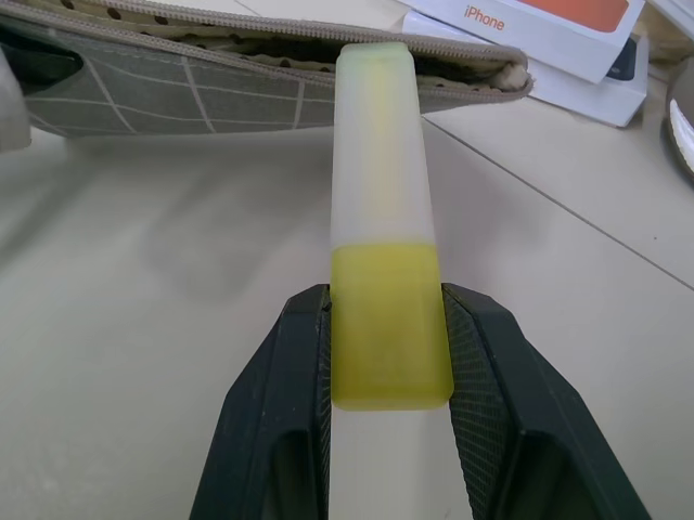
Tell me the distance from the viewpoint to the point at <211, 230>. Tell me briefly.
About 205 mm.
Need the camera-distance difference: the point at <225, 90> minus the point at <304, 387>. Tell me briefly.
Around 92 mm deeper.
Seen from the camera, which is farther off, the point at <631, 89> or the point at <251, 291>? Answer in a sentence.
It's the point at <631, 89>.
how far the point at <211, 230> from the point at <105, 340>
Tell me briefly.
67 mm or so.
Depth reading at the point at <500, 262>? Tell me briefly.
Estimated at 216 mm.
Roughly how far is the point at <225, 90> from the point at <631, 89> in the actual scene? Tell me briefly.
Just about 276 mm.
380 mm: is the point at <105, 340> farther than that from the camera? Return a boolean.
False
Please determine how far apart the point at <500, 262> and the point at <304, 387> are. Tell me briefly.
Around 175 mm.
